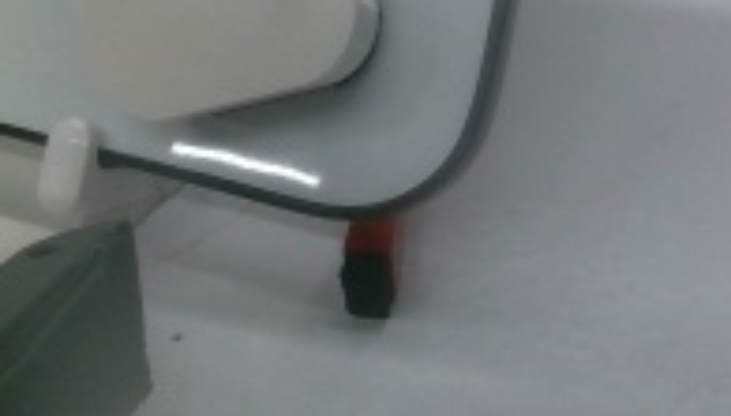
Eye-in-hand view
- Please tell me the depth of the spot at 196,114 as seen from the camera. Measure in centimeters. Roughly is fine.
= 18
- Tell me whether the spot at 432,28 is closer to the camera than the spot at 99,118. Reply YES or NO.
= YES.
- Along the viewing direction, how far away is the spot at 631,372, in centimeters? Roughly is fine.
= 17
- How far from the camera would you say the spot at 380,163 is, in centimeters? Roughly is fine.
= 17
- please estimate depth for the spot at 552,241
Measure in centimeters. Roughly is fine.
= 20
